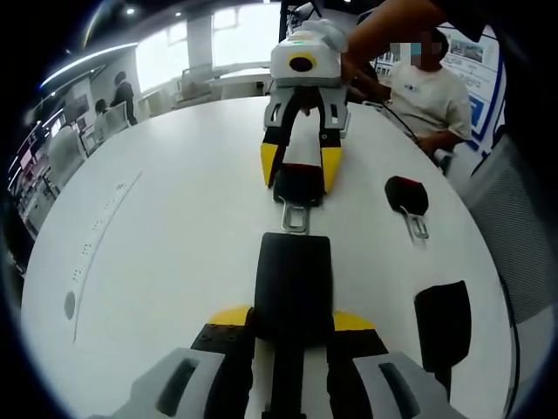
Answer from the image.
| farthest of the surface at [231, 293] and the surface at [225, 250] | the surface at [225, 250] |
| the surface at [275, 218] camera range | 18.6 centimetres |
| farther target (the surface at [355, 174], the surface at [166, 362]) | the surface at [355, 174] |
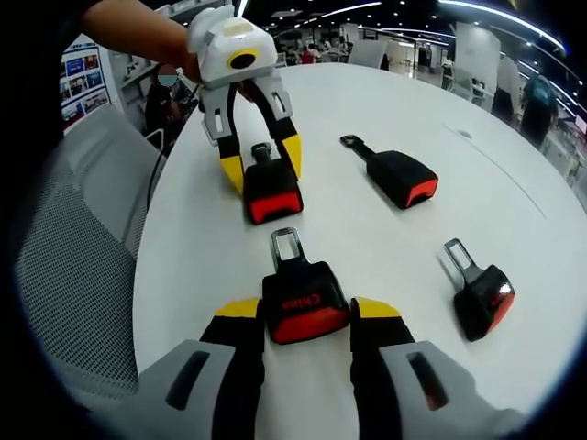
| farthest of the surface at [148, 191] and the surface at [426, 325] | the surface at [148, 191] |
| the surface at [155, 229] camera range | 18.8 centimetres |
